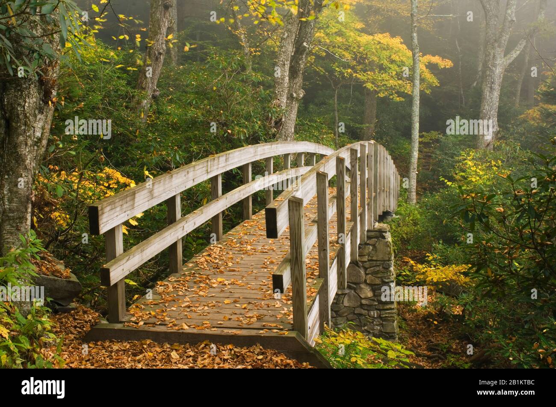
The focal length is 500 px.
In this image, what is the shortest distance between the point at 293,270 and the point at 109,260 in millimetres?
1508

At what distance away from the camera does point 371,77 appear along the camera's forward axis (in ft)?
72.6

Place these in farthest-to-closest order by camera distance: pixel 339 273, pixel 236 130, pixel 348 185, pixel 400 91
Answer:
pixel 400 91
pixel 236 130
pixel 348 185
pixel 339 273

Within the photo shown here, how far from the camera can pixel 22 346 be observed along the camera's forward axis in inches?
134

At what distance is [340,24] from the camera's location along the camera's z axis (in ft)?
68.4

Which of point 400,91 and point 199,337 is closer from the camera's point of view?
point 199,337

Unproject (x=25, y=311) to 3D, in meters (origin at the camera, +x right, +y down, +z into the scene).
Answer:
(-2.07, 0.88, 4.13)

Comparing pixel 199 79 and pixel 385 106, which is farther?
pixel 385 106

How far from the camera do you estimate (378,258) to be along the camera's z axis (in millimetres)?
9188

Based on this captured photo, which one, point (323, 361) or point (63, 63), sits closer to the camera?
point (323, 361)

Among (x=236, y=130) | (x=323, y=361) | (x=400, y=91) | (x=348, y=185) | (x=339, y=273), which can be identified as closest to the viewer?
(x=323, y=361)

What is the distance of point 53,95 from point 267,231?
95.1 inches

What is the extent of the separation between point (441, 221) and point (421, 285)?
2.87m

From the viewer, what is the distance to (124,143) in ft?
31.2

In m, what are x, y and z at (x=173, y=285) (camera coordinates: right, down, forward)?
(-1.10, 0.85, 5.26)

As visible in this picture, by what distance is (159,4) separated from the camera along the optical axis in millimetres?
11430

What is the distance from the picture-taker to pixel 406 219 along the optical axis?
1692 cm

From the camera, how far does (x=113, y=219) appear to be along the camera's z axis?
3998 mm

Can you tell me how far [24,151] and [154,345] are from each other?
2.00m

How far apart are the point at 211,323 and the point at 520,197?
9.80 ft

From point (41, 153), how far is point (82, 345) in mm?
1752

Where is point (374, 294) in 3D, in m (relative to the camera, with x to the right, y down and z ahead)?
(1.78, 1.68, 9.27)

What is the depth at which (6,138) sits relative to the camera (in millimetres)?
4281
